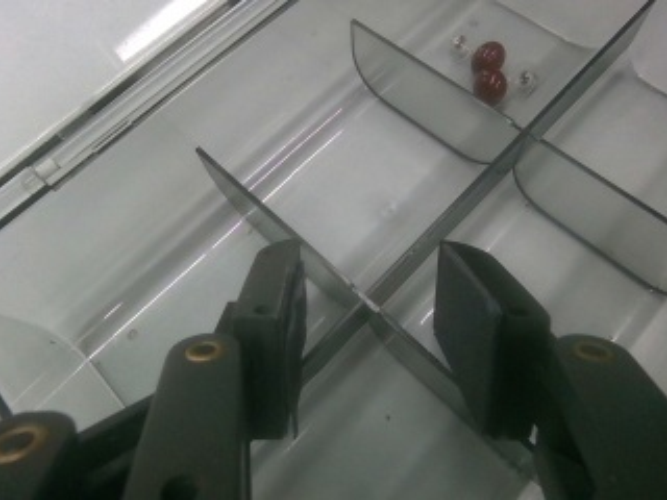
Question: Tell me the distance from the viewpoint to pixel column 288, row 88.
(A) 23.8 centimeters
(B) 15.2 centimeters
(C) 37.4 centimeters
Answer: B

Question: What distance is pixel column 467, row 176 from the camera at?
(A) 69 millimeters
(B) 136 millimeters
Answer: B

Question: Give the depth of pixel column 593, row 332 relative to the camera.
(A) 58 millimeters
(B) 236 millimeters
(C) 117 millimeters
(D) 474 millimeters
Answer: C

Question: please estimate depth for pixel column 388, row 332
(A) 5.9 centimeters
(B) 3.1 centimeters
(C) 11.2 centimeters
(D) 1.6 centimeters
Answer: C

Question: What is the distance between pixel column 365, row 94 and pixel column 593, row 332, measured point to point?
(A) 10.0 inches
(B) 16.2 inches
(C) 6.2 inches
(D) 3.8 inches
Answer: D

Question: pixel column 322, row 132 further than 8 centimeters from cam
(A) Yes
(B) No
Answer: A

